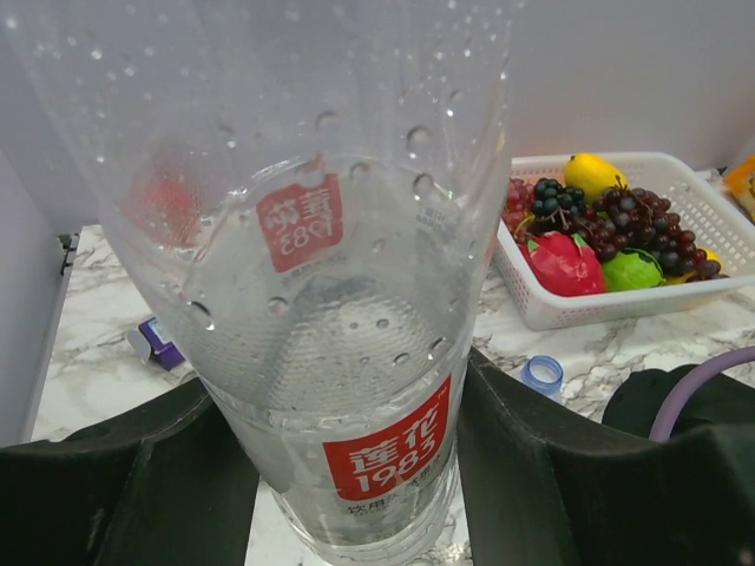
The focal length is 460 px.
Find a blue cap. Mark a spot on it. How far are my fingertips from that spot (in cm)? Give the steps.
Where the fingertips would meet: at (360, 347), depth ~ 14.9 cm
Blue cap: at (540, 364), depth ~ 37.4 cm
Ahead = object depth - fingertip depth = 37.4 - 14.9 = 22.5 cm
Right of the fingertips ~ 13.6 cm
Down from the fingertips ~ 4.3 cm
Total distance = sqrt(ahead**2 + right**2 + down**2) = sqrt(22.5**2 + 13.6**2 + 4.3**2) = 26.6 cm
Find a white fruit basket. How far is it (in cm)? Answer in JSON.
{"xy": [722, 229], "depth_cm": 62.6}
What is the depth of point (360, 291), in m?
0.055
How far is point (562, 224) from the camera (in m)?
0.598
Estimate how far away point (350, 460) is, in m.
0.060
